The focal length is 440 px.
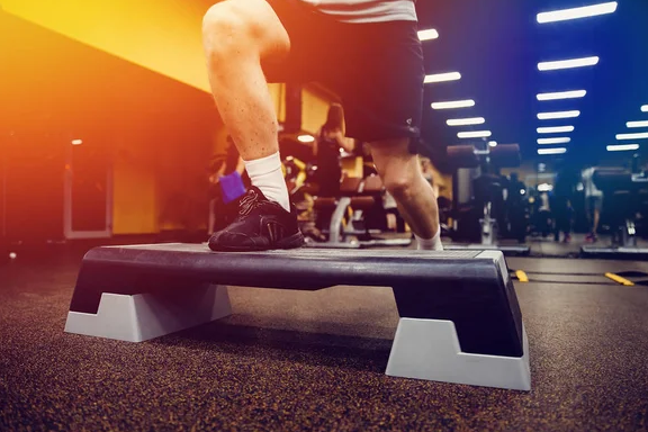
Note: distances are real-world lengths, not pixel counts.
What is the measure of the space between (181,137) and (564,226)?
23.0 ft

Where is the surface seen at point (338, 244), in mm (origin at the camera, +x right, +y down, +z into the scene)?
(146, 298, 4618)

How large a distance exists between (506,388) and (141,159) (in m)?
8.23

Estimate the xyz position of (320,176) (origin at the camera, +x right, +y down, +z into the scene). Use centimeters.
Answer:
(-4, -40, 444)

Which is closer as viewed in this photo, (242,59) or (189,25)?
(242,59)

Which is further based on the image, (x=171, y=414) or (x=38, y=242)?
(x=38, y=242)

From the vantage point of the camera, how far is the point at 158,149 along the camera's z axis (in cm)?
834

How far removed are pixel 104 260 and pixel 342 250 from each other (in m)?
0.60

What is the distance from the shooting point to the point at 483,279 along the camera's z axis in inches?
30.2

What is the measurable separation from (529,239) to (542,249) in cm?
327

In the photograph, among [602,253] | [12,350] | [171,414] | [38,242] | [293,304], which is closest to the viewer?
[171,414]

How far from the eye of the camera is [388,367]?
838mm

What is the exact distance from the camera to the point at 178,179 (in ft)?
27.9

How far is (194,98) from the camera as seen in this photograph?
717 cm

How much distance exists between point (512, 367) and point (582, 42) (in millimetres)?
8764

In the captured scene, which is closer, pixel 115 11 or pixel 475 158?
pixel 475 158

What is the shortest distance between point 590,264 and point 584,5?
4.87 m

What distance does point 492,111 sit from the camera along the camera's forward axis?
42.4ft

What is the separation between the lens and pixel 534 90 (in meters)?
10.7

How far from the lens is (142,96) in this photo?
697 cm

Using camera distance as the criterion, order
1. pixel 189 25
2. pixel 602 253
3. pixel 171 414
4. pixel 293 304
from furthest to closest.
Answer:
pixel 189 25 → pixel 602 253 → pixel 293 304 → pixel 171 414

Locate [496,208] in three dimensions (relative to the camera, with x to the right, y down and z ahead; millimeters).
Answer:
(1952, -83, 5006)

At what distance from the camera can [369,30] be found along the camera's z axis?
3.88ft
